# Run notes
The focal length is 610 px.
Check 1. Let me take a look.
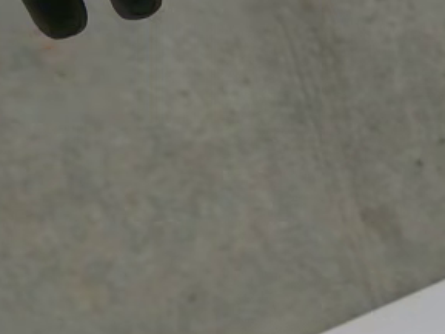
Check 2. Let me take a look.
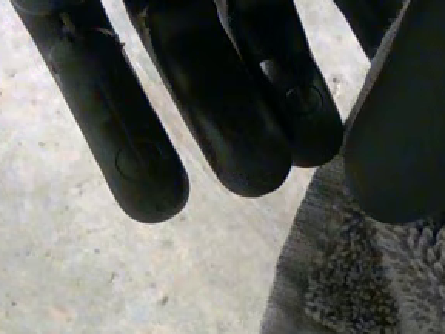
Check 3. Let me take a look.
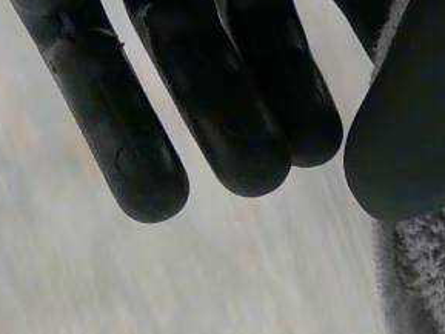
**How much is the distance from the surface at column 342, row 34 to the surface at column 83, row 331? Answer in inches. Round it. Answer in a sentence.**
From the surface at column 342, row 34 to the surface at column 83, row 331 it is 17 inches.

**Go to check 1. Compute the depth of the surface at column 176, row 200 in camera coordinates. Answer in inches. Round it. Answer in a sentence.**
The surface at column 176, row 200 is at a depth of 27 inches.

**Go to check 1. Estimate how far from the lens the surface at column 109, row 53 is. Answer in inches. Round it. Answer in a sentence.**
The surface at column 109, row 53 sits 26 inches from the camera.

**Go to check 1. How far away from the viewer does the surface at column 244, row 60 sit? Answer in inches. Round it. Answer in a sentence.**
The surface at column 244, row 60 appears at a camera distance of 27 inches.

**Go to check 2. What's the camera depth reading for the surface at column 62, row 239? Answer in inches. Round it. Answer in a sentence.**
By my estimate, the surface at column 62, row 239 is 25 inches from the camera.

